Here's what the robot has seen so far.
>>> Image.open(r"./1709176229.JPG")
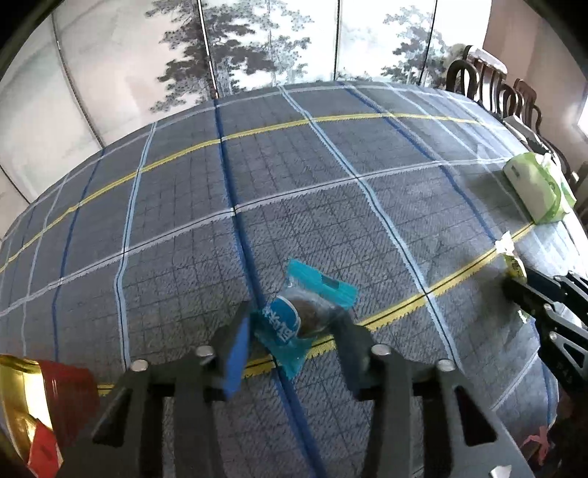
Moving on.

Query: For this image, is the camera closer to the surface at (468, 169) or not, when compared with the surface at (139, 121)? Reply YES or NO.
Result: YES
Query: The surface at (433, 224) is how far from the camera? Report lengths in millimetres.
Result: around 156mm
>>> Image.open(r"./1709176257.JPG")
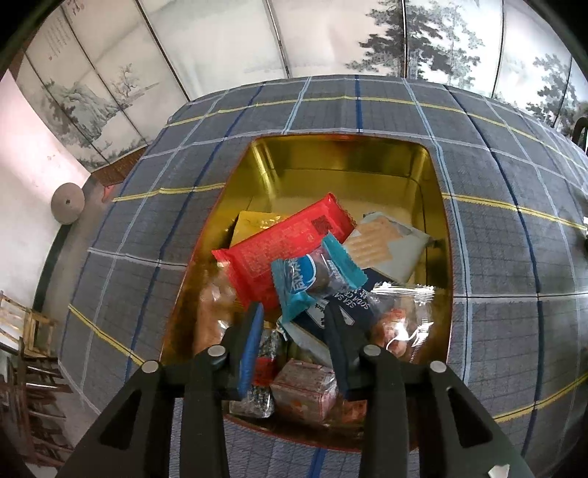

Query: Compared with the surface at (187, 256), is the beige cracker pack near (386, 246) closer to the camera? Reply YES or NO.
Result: YES
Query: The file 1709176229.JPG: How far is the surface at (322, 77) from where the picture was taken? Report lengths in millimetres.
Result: around 720mm
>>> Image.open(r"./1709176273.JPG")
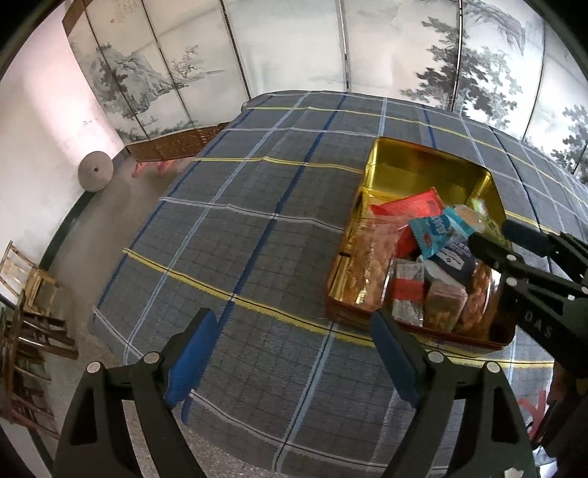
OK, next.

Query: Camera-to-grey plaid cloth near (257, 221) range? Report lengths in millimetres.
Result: around 272mm
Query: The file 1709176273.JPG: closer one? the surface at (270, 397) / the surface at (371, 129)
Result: the surface at (270, 397)
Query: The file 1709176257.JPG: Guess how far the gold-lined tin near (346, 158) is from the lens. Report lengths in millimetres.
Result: around 212mm
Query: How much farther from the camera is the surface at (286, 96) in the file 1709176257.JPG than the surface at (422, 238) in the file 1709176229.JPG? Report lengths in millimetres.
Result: 205mm
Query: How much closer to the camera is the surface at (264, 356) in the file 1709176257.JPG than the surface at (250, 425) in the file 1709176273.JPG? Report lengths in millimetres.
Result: 21mm
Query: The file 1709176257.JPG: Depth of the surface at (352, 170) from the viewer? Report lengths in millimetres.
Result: around 223mm
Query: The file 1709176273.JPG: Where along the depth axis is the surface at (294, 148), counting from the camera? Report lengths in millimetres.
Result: around 350mm
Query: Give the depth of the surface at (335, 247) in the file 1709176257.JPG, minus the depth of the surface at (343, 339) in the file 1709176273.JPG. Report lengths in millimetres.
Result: -51mm
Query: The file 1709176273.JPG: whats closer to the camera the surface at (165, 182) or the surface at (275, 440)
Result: the surface at (275, 440)
